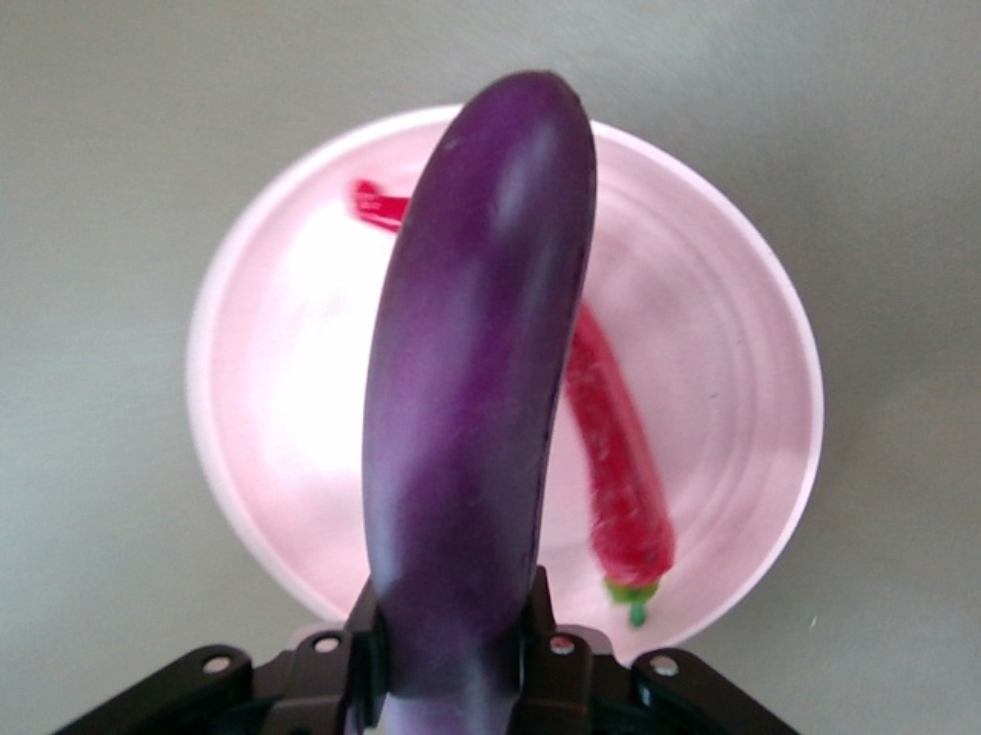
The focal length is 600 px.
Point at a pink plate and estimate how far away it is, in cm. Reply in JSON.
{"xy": [696, 305], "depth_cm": 17.3}
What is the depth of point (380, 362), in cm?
10.7
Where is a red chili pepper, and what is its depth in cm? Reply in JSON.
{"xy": [632, 535], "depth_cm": 19.3}
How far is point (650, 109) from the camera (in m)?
0.166
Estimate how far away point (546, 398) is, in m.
0.105
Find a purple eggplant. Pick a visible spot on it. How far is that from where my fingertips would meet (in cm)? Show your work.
Where the fingertips would meet: at (457, 598), depth: about 16.4 cm
Purple eggplant: at (482, 291), depth: about 9.3 cm
Forward = object depth - fingertip depth = 9.3 - 16.4 = -7.1 cm
Right of the fingertips: about 0.8 cm
Down from the fingertips: about -7.5 cm
Distance = sqrt(forward^2 + right^2 + down^2) = sqrt((-7.1)^2 + 0.8^2 + (-7.5)^2) = 10.4 cm
